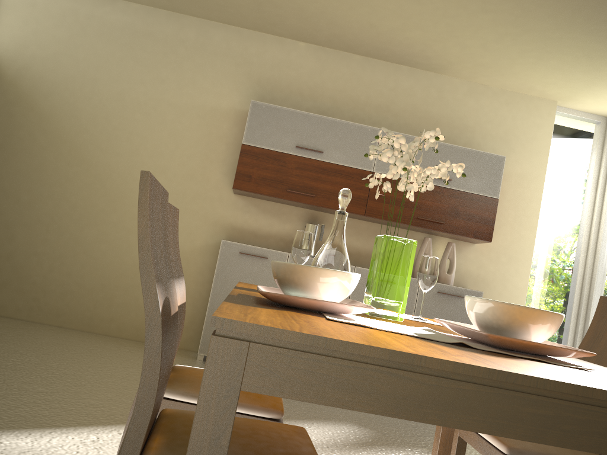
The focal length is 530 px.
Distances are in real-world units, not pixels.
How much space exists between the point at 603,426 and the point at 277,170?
3808 millimetres

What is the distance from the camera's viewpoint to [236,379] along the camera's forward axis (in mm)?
791

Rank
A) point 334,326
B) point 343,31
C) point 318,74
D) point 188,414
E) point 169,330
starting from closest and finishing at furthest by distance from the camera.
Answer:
point 334,326
point 169,330
point 188,414
point 343,31
point 318,74

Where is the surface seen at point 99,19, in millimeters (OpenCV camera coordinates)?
(-1852, -1890, 4782)

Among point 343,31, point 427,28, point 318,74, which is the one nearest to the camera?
point 427,28

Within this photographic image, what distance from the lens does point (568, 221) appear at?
5.19 m

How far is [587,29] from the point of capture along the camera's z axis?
150 inches

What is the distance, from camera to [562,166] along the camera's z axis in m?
5.23

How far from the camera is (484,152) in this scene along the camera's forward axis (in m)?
4.68

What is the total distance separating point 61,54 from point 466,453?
180 inches

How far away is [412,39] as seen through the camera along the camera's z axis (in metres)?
4.47

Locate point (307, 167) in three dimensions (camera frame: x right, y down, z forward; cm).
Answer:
(3, -51, 452)

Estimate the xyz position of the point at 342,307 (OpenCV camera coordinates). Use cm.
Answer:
(9, 18, 122)

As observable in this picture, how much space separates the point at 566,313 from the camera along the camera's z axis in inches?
202

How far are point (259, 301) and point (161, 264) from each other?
9.8 inches

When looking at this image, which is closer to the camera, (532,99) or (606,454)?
(606,454)

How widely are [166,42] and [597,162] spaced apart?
4.35 meters

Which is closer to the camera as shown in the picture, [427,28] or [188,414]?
[188,414]

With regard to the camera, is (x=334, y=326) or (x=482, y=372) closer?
(x=482, y=372)

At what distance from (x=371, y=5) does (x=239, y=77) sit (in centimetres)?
142

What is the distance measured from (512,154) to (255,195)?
251cm

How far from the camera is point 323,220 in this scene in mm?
4848

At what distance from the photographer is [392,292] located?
5.21 ft
